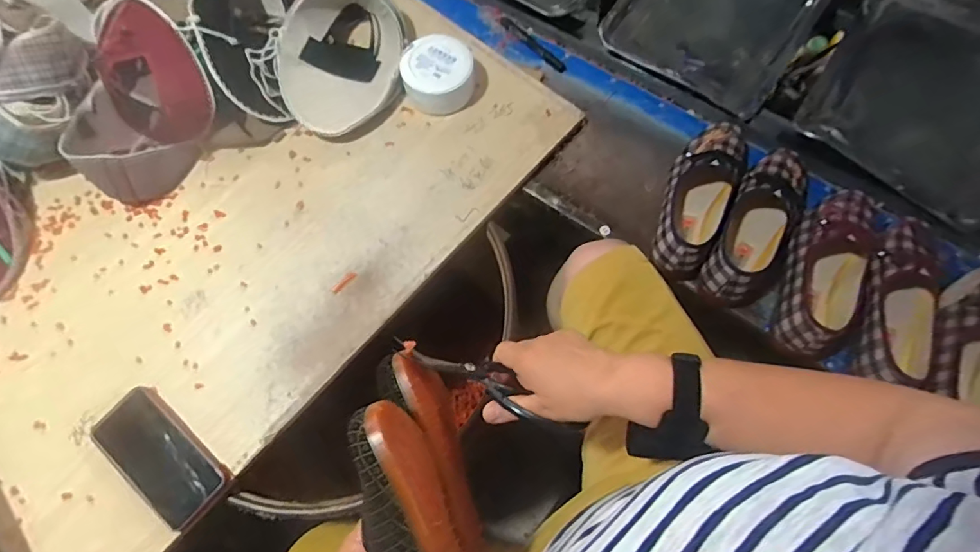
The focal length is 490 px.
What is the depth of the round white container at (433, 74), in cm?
71.0
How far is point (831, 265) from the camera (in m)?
0.561
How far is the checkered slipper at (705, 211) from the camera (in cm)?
64.1
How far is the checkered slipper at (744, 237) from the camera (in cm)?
62.3
